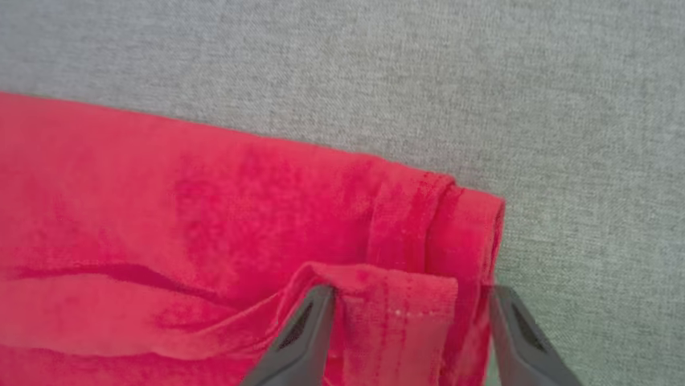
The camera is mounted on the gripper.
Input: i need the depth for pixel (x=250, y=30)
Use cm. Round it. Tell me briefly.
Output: Looks like 16 cm.
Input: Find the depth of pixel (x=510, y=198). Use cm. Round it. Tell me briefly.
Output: Around 13 cm.
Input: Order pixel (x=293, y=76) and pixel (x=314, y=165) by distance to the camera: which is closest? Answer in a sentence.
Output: Pretty sure it's pixel (x=314, y=165).
